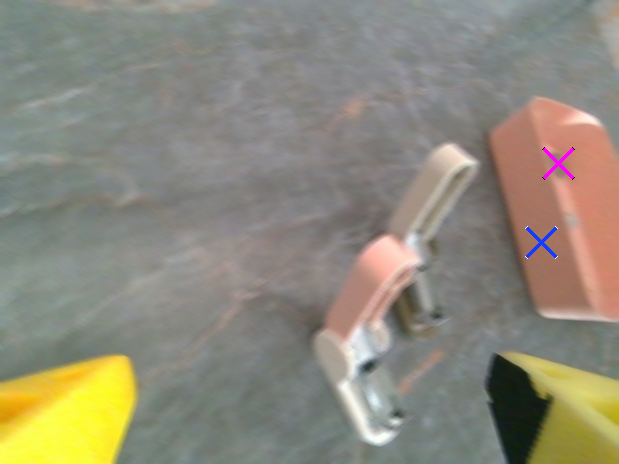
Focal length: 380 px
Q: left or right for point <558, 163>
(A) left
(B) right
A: B
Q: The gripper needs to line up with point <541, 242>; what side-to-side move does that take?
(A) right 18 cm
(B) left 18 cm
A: A
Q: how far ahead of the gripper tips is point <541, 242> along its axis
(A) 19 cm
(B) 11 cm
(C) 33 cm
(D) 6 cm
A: A
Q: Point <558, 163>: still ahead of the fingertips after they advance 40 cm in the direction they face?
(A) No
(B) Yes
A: A
